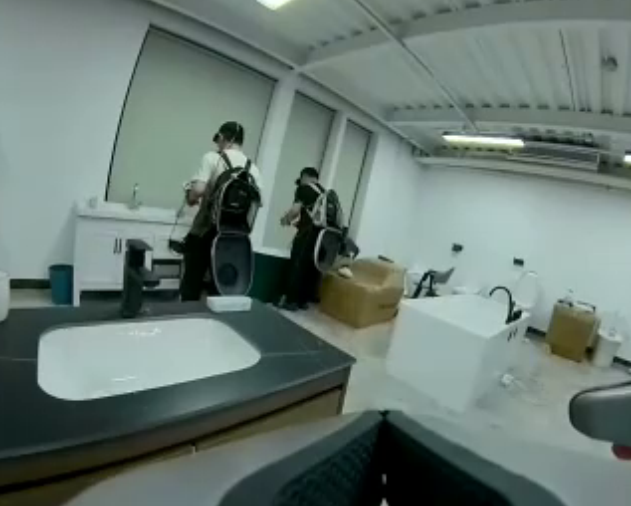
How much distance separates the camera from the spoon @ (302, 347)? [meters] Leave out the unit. Not visible.
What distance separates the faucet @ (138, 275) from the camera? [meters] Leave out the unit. 0.65
